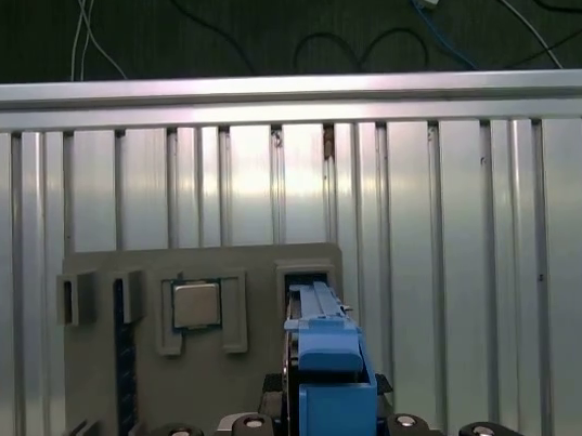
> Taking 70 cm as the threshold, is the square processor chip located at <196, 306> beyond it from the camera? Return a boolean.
False
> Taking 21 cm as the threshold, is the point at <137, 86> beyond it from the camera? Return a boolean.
True
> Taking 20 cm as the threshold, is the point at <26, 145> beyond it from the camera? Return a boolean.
True
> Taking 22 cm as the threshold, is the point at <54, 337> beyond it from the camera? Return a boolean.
True
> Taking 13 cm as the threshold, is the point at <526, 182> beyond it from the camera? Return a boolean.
True
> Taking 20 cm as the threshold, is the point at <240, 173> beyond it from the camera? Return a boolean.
True
